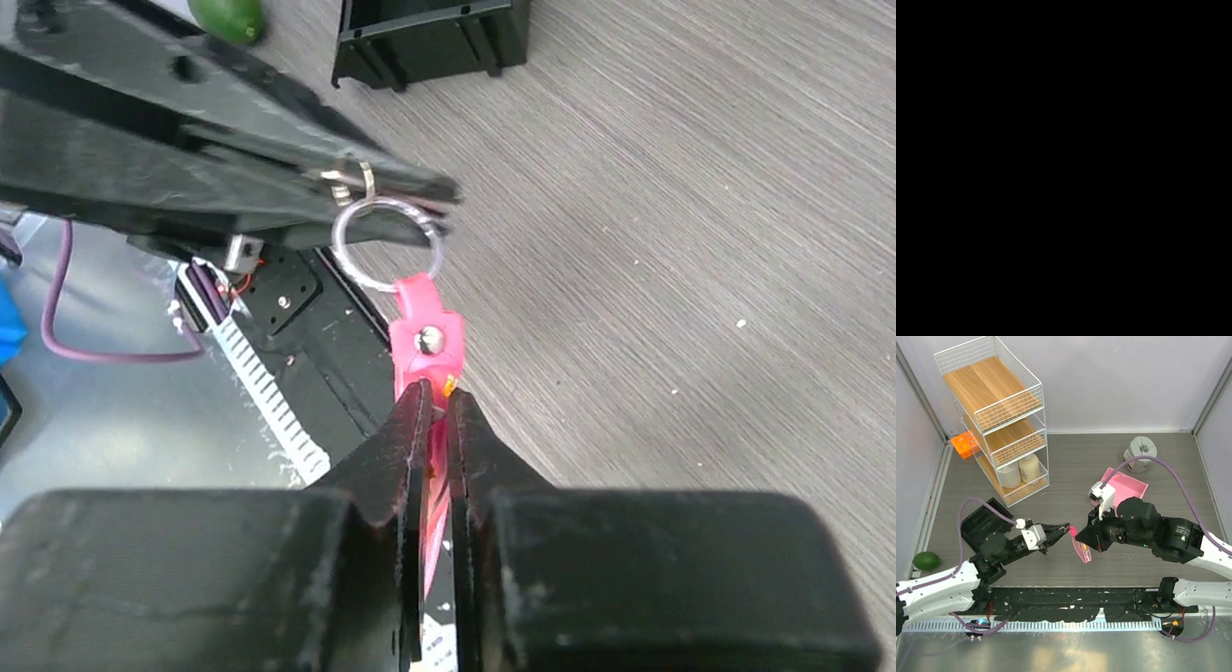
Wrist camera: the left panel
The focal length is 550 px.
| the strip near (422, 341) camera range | 0.14 m |
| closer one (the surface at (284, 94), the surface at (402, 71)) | the surface at (284, 94) |
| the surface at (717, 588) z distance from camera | 0.03 m |
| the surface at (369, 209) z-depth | 0.16 m |
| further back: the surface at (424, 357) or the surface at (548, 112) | the surface at (548, 112) |
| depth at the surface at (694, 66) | 0.40 m |
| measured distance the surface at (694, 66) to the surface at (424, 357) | 0.37 m |
